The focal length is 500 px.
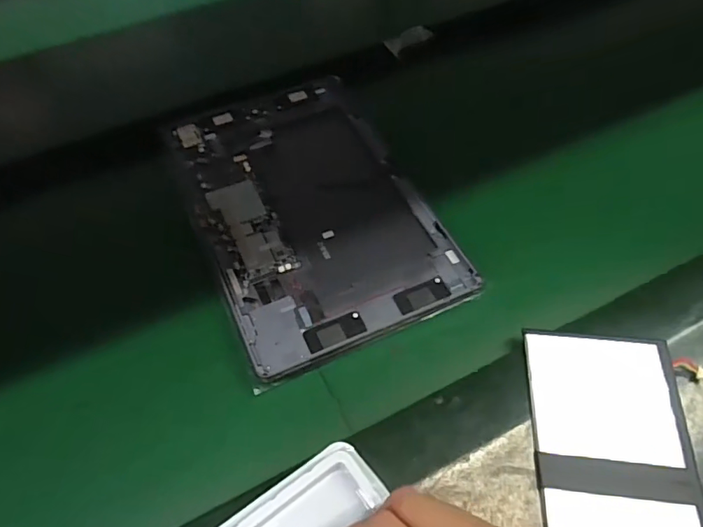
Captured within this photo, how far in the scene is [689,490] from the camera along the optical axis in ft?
0.956

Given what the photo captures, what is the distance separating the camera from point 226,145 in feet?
1.388

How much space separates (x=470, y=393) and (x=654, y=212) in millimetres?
220

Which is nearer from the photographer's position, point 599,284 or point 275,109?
point 599,284

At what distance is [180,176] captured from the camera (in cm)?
40.4

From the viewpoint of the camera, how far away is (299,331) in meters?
0.327

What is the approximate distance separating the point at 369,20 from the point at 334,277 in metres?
0.607

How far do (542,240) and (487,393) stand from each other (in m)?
0.143

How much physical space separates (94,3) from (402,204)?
752mm

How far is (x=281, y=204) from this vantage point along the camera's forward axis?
1.276ft

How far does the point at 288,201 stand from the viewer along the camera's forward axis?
1.279 ft

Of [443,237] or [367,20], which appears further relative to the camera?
[367,20]

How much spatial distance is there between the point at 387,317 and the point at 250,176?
0.167m

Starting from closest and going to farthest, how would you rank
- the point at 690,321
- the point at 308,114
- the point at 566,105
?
the point at 690,321, the point at 308,114, the point at 566,105

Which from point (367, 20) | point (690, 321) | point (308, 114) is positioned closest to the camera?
point (690, 321)

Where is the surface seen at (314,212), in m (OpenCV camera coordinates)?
(-0.029, -0.040, 0.385)

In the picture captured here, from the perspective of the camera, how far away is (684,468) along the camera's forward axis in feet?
0.975

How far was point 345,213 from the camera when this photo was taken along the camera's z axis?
38.6 centimetres

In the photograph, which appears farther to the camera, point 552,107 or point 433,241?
point 552,107

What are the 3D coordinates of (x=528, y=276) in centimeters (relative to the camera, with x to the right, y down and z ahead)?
(12.9, 1.0, 37.2)

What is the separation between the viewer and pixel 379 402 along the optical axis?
31.6 cm

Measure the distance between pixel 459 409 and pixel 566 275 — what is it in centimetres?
13.9

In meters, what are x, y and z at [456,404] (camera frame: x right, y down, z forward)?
(0.065, 0.088, 0.312)
